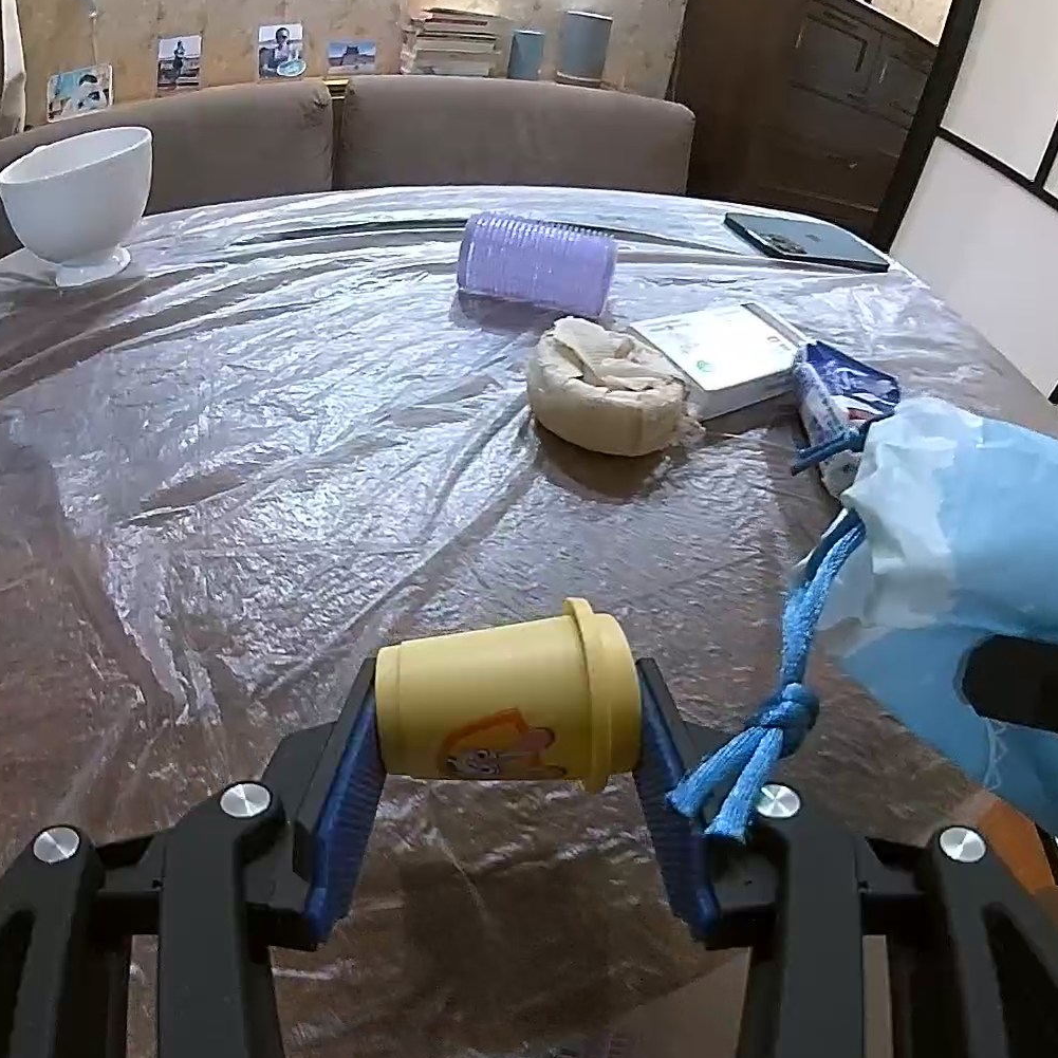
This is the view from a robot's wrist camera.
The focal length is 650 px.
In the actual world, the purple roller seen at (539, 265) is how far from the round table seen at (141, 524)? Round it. 0.19 m
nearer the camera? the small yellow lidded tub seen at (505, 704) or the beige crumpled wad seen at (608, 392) the small yellow lidded tub
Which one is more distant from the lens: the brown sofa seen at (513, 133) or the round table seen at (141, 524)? the brown sofa
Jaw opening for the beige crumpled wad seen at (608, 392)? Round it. 0.06 m
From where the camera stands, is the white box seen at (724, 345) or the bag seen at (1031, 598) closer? the bag
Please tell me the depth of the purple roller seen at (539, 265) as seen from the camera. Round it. 0.27 m
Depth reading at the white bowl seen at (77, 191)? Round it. 0.22 m
